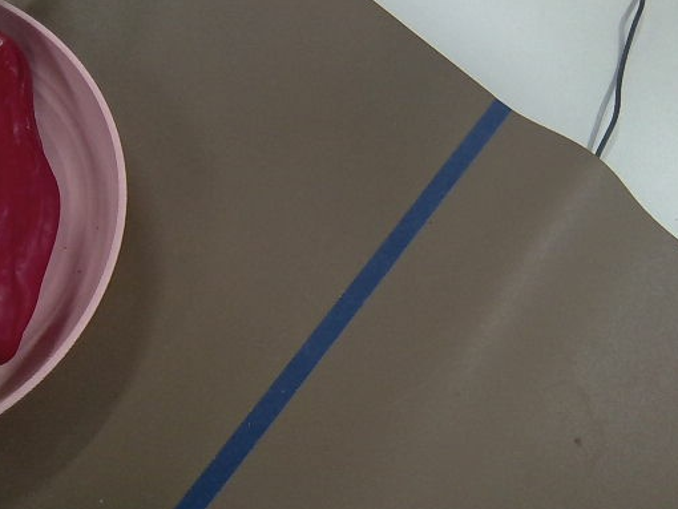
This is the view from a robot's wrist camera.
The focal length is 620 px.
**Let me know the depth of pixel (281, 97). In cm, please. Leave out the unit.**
30.0

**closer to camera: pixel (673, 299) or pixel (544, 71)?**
pixel (673, 299)

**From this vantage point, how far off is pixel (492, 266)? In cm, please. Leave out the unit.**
29.9

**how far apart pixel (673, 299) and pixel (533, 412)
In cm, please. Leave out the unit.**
9.4

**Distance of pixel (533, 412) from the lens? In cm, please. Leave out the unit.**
28.7

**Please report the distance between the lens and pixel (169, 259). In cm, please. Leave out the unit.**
27.3

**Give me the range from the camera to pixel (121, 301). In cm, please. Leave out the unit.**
26.6

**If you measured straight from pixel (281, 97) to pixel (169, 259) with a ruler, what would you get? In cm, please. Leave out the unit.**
9.6

